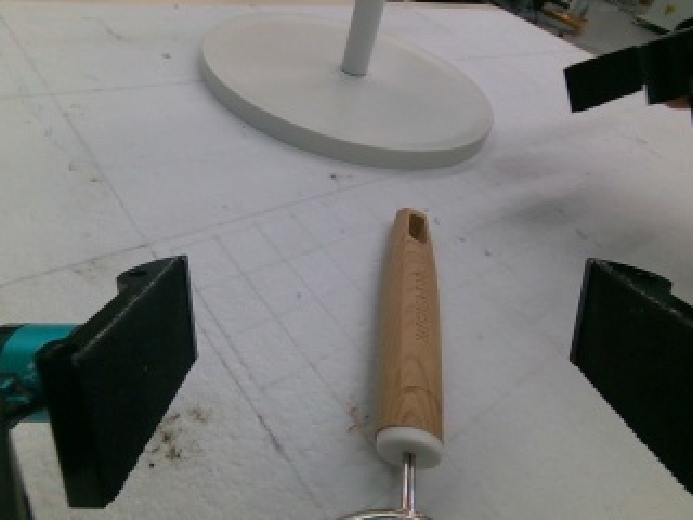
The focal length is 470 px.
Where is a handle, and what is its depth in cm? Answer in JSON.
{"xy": [410, 427], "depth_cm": 13.6}
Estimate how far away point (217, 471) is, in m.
0.134
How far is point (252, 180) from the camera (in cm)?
23.5
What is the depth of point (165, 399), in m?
0.085
